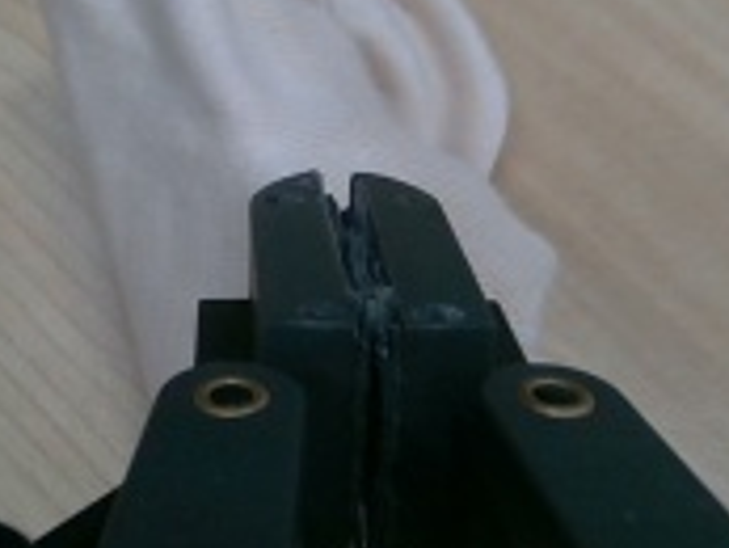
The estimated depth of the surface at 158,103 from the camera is fourteen centimetres.
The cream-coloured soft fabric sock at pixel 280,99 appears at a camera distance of fourteen centimetres.
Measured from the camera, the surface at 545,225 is eighteen centimetres away.
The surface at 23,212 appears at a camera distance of seventeen centimetres.
